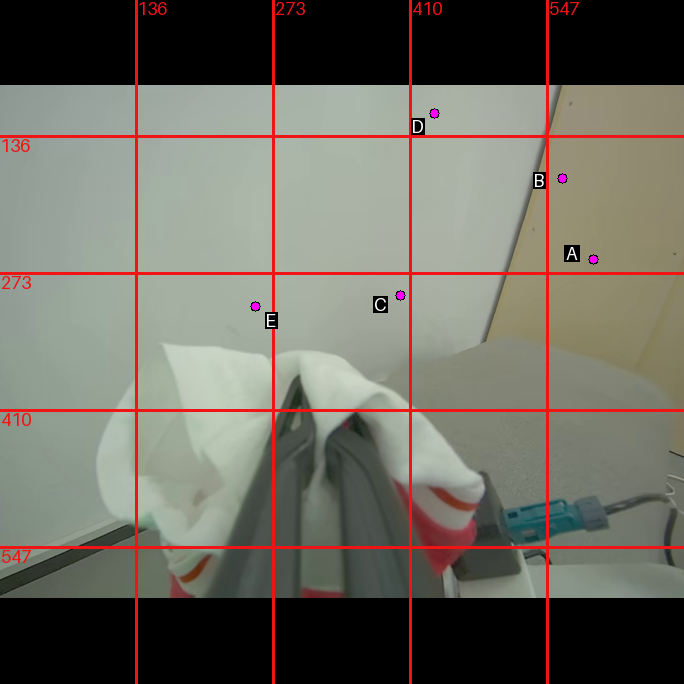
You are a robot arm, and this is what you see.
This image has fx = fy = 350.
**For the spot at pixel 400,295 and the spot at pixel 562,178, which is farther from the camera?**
The spot at pixel 562,178

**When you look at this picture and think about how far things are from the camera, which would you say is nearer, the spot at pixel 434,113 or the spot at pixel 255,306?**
The spot at pixel 255,306

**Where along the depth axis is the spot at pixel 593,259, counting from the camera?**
124.7 cm

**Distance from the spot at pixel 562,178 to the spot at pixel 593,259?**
30.2 cm

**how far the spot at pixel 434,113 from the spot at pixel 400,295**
48.6 cm

